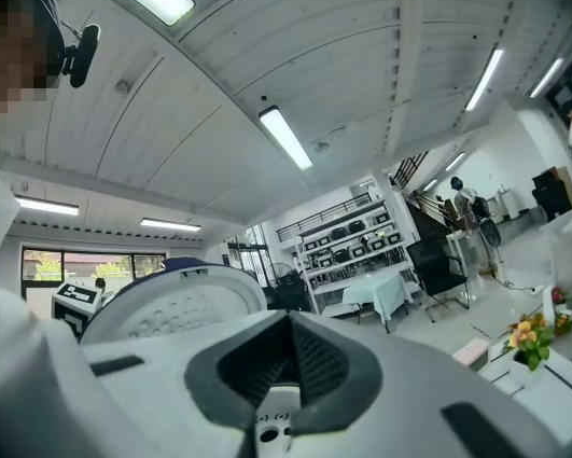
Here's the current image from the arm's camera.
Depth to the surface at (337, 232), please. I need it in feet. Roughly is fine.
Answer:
Around 10 feet
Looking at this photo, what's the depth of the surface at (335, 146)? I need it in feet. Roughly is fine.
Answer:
Around 8 feet
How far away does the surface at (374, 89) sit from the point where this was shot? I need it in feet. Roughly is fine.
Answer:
Around 5 feet
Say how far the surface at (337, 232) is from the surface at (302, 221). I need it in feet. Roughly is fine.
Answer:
Around 6 feet
